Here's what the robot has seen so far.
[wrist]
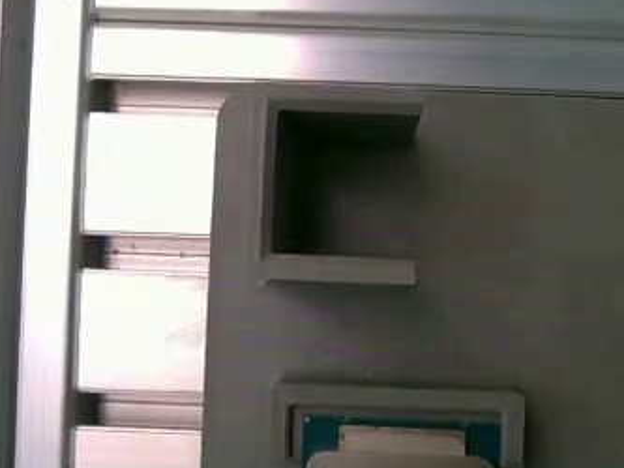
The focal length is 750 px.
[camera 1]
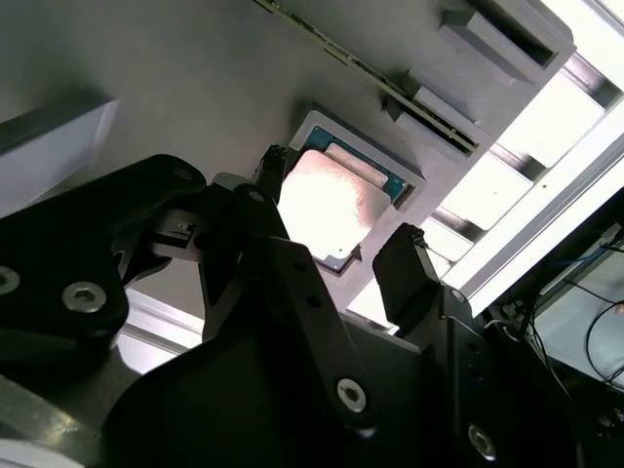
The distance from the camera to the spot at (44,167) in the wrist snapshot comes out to 19.4 cm.
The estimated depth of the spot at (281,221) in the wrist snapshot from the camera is 15.6 cm.
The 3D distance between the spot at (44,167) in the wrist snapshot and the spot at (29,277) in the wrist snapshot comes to 2.8 cm.
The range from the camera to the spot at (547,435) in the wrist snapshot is 17.6 cm.
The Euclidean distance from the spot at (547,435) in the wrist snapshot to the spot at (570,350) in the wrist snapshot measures 2.1 cm.
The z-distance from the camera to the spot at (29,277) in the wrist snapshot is 19.3 cm.
